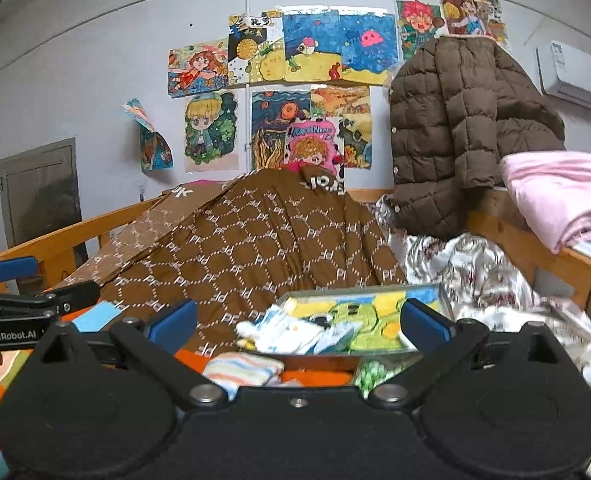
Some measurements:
Question: Tell me the distance from the viewpoint to the point at <144, 73>. Answer in a sentence.
Answer: The point at <144, 73> appears at a camera distance of 124 cm.

Question: The point at <464, 74> nearer to the lens than the point at <231, 50>? Yes or no?
Answer: Yes

Question: What's the depth to the point at <499, 187>? Answer in a sentence.
Answer: Along the camera's viewing axis, the point at <499, 187> is 65 cm out.

Question: The point at <297, 124> is how far from the camera? Answer in a sentence.
Answer: The photo places the point at <297, 124> at a depth of 126 cm.

Question: The point at <342, 83> is how far from the camera? Answer in a sentence.
Answer: The point at <342, 83> has a depth from the camera of 121 cm.

Question: Find the depth of the point at <401, 34>. Answer in a sentence.
Answer: The range from the camera to the point at <401, 34> is 114 cm.

